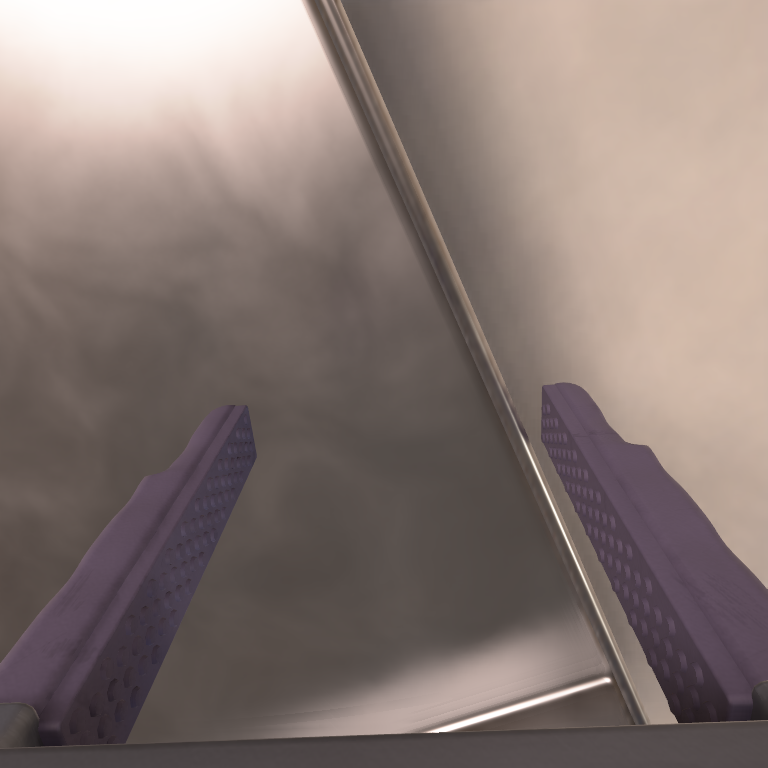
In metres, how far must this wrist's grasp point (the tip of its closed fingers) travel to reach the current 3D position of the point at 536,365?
0.076

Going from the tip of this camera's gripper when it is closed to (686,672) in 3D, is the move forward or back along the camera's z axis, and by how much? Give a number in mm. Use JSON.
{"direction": "back", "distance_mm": 87}

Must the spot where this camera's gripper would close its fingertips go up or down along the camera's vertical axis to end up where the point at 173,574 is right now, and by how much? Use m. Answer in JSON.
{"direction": "down", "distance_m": 0.024}

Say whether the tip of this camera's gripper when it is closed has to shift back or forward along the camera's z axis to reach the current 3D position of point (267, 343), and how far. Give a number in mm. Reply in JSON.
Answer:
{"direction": "forward", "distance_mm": 46}

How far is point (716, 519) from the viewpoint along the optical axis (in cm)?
24.2

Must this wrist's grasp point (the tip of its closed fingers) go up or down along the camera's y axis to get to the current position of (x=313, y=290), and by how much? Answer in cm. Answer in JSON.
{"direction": "up", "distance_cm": 4.3}

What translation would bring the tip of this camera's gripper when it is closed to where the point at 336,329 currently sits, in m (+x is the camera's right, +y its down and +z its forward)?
(-0.020, -0.030, 0.044)

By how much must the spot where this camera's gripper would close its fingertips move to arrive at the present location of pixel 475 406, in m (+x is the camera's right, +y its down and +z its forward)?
(0.031, -0.002, 0.054)

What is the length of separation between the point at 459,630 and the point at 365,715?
0.068 m

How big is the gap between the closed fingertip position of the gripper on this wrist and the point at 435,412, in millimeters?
57

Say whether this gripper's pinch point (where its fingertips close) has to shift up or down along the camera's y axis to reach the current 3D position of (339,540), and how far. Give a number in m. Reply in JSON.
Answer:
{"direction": "down", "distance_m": 0.054}

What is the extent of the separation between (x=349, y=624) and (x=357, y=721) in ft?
0.196

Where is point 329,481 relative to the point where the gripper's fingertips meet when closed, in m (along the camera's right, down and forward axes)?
(-0.025, 0.028, 0.067)

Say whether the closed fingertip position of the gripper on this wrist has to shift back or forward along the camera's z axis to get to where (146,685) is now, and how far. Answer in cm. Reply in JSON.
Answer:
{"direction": "back", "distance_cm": 7.0}

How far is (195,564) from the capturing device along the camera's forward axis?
120 mm

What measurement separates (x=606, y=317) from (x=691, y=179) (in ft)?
0.167

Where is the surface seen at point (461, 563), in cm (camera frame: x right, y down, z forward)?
(3.2, 7.5, 24.8)

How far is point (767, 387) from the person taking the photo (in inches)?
8.66

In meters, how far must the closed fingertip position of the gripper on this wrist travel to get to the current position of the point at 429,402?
0.055

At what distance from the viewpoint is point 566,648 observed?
264 mm
